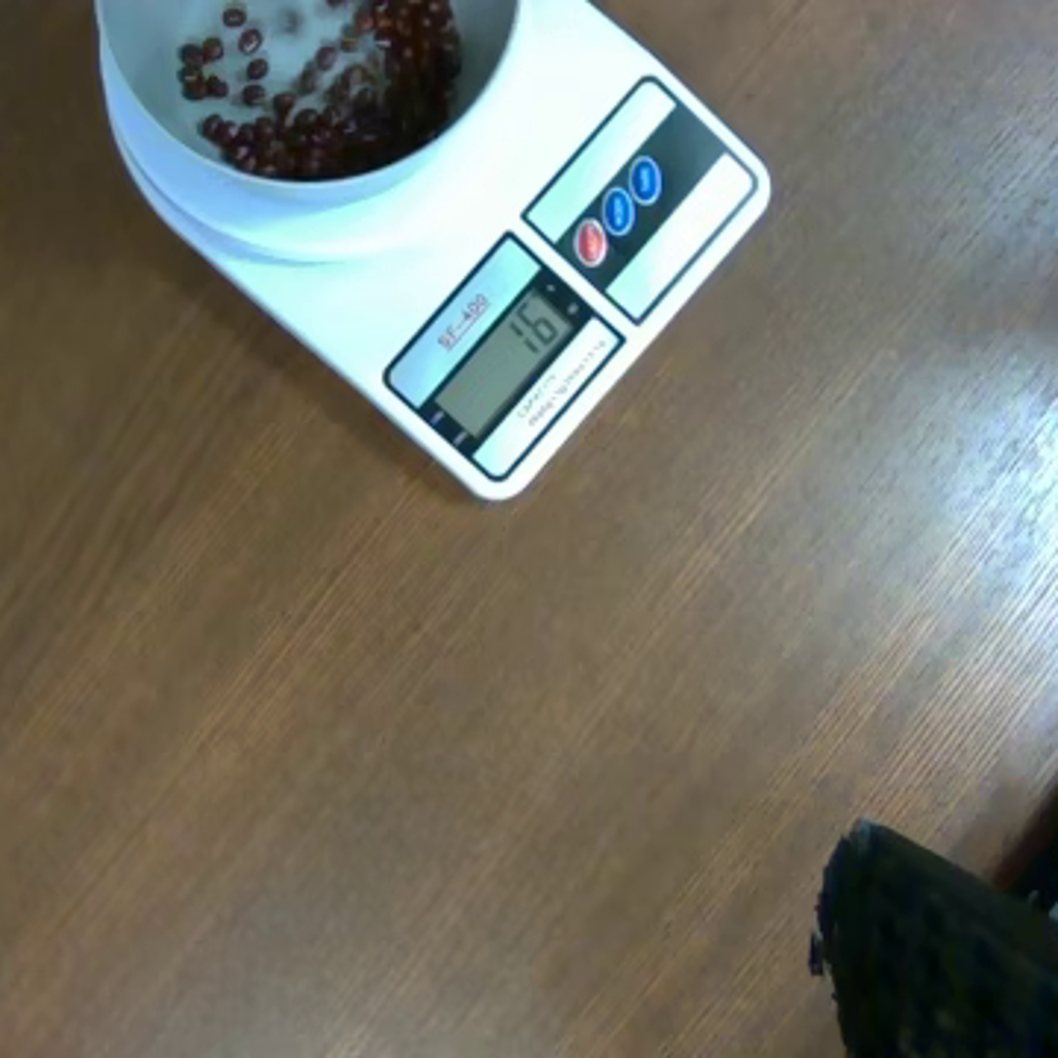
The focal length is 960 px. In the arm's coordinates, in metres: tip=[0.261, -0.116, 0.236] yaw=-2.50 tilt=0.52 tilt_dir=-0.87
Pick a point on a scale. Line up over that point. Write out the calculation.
Scale: at (480, 289)
Going straight down, the gripper lands at: (414, 668)
Offset right in the image ≈ 0.022 m
Offset up in the image ≈ 0.131 m
Image right, in the arm's axes = (cos(yaw), sin(yaw)) = (cos(-2.50), sin(-2.50)) = (-0.801, -0.598)
Image up, in the arm's axes = (-sin(yaw), cos(yaw)) = (0.598, -0.801)
Move = offset right * image right + offset up * image up = 0.022 * (-0.801, -0.598) + 0.131 * (0.598, -0.801) = (0.061, -0.118) m
Target = tip + move = (0.261, -0.116) + (0.061, -0.118) = (0.322, -0.234) m
Distance to move = sqrt(0.061^2 + (-0.118)^2) = 0.133 m
Lined up before moving (within 0.02 m)? 0.133 >= 0.02, so no
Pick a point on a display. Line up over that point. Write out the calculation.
Display: at (530, 333)
Going straight down, the gripper lands at: (414, 668)
Offset right in the image ≈ 0.040 m
Offset up in the image ≈ 0.116 m
Image right, in the arm's axes = (cos(yaw), sin(yaw)) = (cos(-2.50), sin(-2.50)) = (-0.801, -0.598)
Image up, in the arm's axes = (-sin(yaw), cos(yaw)) = (0.598, -0.801)
Move = offset right * image right + offset up * image up = 0.040 * (-0.801, -0.598) + 0.116 * (0.598, -0.801) = (0.037, -0.117) m
Target = tip + move = (0.261, -0.116) + (0.037, -0.117) = (0.298, -0.233) m
Distance to move = sqrt(0.037^2 + (-0.117)^2) = 0.123 m
Lined up before moving (within 0.02 m)? 0.123 >= 0.02, so no
